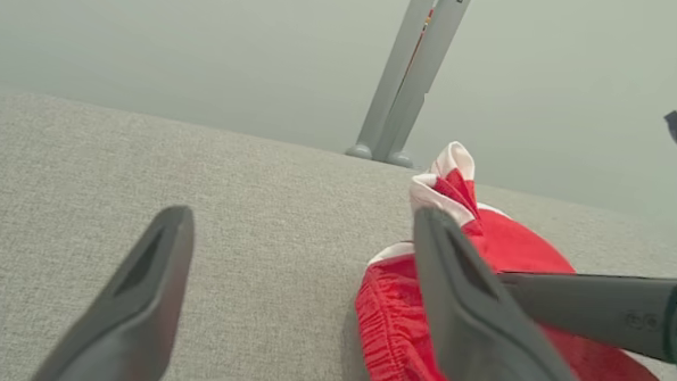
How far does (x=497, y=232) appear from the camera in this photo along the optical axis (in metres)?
0.306

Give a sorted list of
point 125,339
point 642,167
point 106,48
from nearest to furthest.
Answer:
point 125,339
point 106,48
point 642,167

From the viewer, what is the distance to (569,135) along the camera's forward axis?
0.860 m

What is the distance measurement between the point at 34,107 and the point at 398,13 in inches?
18.54

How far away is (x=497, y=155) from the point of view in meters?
0.868

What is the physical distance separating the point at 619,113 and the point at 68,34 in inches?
30.35

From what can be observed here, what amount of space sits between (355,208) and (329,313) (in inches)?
4.76

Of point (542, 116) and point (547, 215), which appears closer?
point (547, 215)

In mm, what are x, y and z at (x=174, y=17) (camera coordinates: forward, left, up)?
(676, 203, 217)

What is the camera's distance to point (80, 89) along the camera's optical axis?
0.707 meters

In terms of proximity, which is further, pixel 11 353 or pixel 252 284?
pixel 252 284

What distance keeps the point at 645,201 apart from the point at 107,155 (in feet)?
2.859

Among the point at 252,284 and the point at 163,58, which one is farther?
the point at 163,58

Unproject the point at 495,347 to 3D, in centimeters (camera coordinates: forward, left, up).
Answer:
(7.6, -2.1, -2.1)

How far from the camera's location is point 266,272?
317 mm

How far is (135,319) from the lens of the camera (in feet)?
0.246

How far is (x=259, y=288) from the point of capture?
30.4cm

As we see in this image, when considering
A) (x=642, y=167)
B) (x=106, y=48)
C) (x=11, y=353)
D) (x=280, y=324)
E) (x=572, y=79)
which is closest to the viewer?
(x=11, y=353)

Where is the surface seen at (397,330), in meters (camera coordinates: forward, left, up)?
(0.253, -0.027, -0.063)

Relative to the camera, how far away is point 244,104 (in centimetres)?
75.7

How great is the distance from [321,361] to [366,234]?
123mm

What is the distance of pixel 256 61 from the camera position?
2.381 ft

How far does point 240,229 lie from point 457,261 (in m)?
0.265
